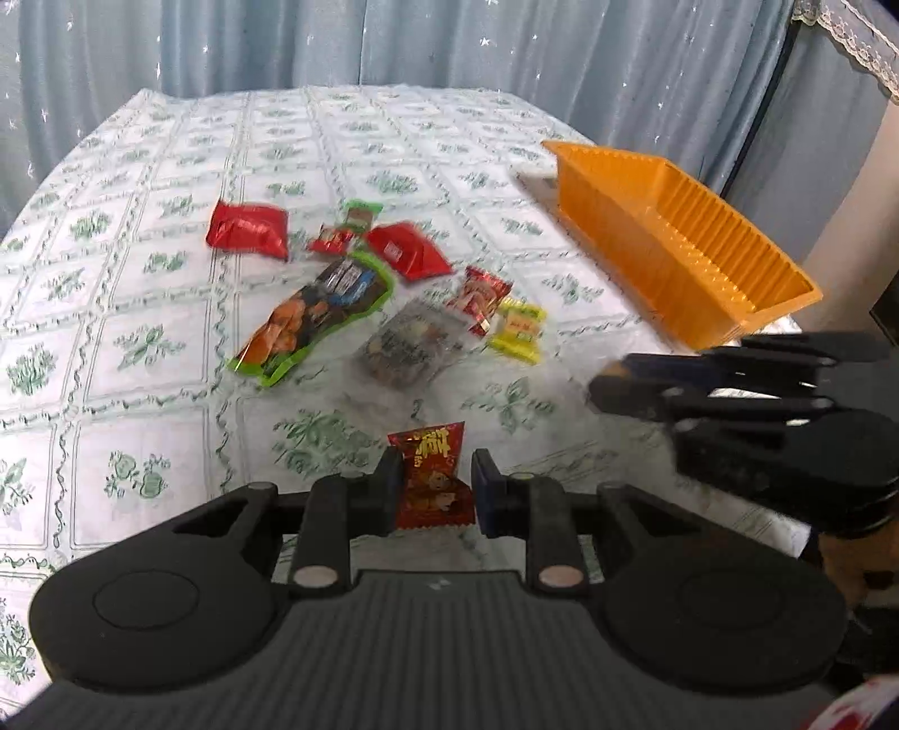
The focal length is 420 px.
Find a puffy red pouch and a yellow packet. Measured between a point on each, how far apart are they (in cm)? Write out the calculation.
Puffy red pouch: at (246, 230), depth ≈ 26.8 cm
Yellow packet: at (518, 332), depth ≈ 25.7 cm
Gap in the image plane ≈ 20.0 cm
Depth gap = 26.8 - 25.7 = 1.1 cm
Distance = sqrt(gap in the image plane^2 + depth gap^2) = sqrt(20.0^2 + 1.1^2) = 20.0 cm
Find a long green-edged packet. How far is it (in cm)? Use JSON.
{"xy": [316, 319], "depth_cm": 22.7}
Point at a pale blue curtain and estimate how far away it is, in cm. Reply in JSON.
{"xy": [450, 44], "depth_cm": 69.3}
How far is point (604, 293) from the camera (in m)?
0.317
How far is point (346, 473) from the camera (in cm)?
18.8
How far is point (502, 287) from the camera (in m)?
0.284
